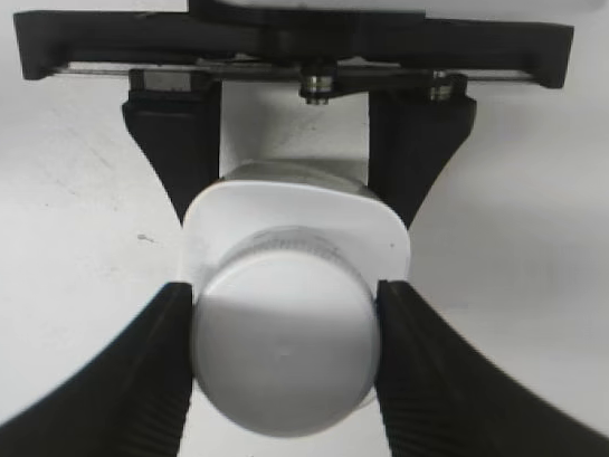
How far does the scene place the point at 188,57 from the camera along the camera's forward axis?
0.158 meters

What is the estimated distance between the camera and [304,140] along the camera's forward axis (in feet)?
0.728

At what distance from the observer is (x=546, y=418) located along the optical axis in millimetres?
73

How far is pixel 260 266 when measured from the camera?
0.333 ft

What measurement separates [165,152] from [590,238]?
17.2 cm

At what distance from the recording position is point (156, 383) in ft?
0.299

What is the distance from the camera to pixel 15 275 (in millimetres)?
228

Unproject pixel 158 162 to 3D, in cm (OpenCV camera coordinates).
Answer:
(-4.1, -1.9, 15.3)

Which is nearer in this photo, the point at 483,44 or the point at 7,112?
the point at 483,44

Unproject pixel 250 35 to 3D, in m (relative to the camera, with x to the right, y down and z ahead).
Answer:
(-0.013, -0.048, 0.134)

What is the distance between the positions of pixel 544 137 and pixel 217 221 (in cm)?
15.3

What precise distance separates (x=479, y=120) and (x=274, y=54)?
0.121m

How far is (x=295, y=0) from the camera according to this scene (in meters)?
0.078

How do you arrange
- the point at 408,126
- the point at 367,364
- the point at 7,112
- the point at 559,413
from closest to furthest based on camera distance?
the point at 559,413
the point at 367,364
the point at 408,126
the point at 7,112

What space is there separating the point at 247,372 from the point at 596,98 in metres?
0.188

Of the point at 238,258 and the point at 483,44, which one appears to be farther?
the point at 483,44

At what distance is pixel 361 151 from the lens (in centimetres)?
22.2

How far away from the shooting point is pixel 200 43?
139mm

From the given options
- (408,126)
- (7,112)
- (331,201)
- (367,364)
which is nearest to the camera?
(367,364)

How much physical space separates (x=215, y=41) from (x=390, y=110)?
54 mm

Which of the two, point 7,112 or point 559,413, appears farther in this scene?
point 7,112

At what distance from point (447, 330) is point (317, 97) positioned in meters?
0.069

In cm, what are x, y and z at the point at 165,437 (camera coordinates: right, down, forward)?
(-2.4, 3.7, 9.7)
